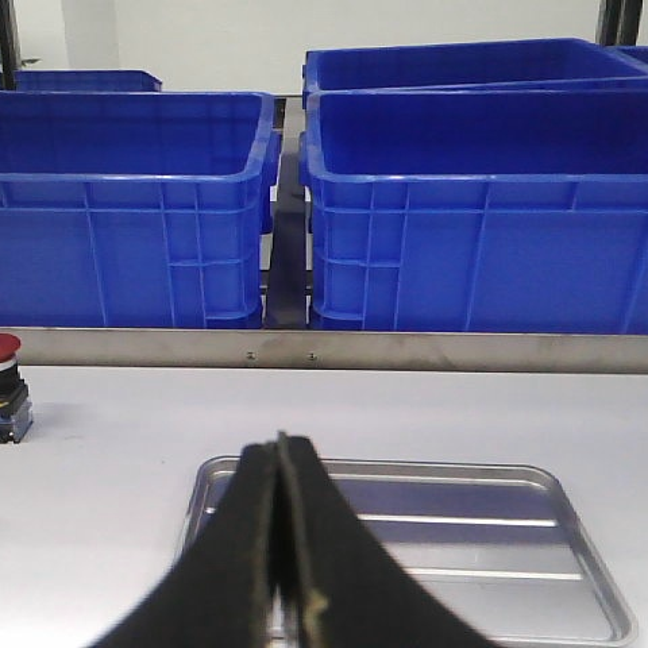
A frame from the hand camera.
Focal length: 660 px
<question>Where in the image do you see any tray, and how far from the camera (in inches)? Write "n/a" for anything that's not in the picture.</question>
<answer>(513, 481), 17.4 inches</answer>
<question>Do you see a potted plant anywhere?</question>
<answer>No.</answer>
